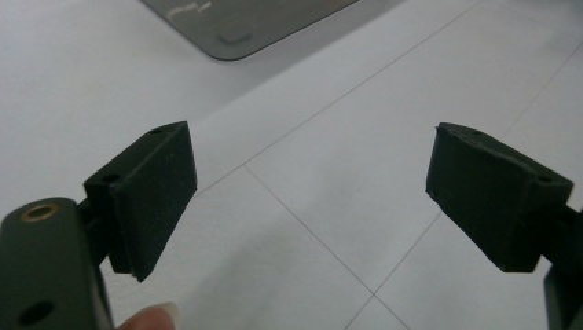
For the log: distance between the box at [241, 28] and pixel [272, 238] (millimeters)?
Looks like 175 mm.
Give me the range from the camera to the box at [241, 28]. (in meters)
It's roughly 0.238 m from the lens.
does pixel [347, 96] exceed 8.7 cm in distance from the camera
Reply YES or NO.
YES.
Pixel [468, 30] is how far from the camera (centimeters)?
Approximately 26.3 cm.
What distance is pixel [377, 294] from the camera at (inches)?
About 5.2 in from the camera.
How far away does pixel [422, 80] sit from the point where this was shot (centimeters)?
Maybe 22.0 cm.
